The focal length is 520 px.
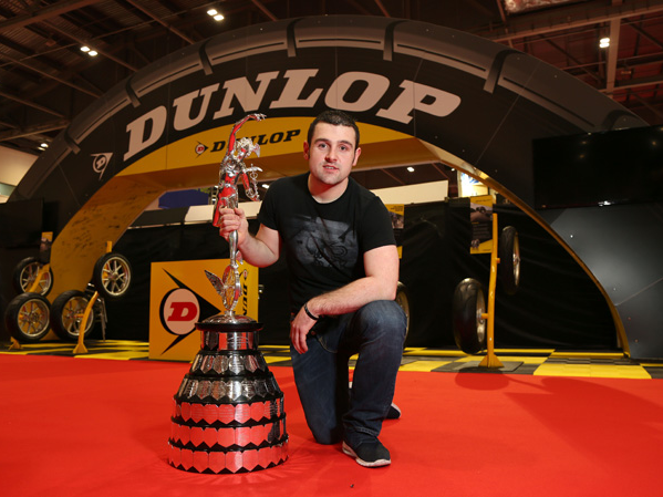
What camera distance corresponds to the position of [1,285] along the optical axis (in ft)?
21.4

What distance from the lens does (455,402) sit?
2.26m

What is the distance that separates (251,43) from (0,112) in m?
8.45

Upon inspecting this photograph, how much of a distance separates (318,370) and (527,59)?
3.66m

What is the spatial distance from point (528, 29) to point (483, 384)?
20.0 feet

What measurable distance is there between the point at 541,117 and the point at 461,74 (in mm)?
741

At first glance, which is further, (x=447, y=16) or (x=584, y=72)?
(x=584, y=72)

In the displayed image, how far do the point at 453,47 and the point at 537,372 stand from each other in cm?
271

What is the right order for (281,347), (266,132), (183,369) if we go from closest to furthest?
(183,369)
(266,132)
(281,347)

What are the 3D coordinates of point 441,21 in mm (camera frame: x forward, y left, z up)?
(7943, -1662, 3441)

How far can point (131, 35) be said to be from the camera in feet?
30.3

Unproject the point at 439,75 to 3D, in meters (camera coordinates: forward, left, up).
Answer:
(4.40, -0.91, 1.45)

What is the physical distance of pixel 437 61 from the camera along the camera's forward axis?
4413 millimetres

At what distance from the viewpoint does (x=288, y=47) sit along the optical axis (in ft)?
16.4

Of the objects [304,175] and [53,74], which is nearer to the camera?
[304,175]

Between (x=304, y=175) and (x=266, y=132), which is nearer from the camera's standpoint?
(x=304, y=175)

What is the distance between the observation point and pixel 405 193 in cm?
675

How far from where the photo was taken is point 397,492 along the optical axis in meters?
1.12

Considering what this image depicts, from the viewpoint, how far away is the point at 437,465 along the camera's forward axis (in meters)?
1.32

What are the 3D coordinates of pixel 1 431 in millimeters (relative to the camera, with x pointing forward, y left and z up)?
(1710, 1084, -600)

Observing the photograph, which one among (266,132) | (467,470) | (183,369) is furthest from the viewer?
(266,132)

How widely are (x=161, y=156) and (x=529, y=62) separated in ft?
11.9

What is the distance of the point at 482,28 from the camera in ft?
25.1
